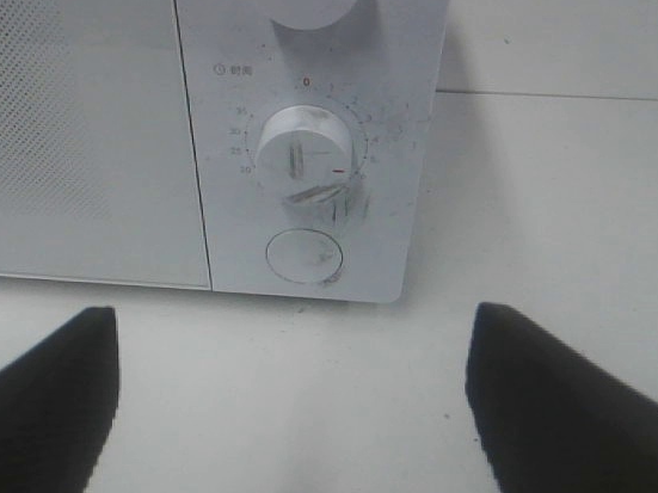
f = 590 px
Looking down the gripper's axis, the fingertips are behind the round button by 0.146 meters.
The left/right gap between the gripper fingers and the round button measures 0.008 meters to the right.
